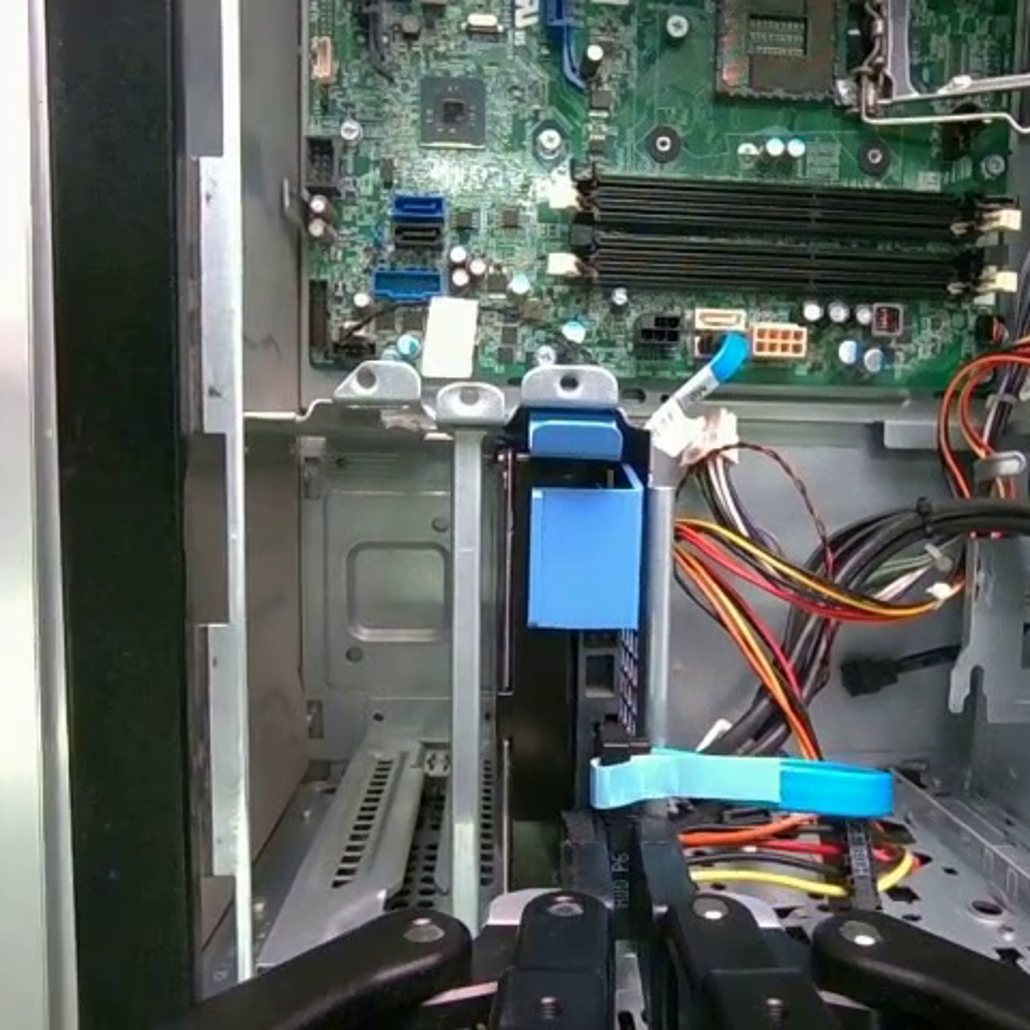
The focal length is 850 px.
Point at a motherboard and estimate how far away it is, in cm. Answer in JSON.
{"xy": [640, 177], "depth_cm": 28.5}
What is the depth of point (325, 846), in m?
0.23
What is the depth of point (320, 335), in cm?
28.3
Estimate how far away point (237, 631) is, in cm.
14.4
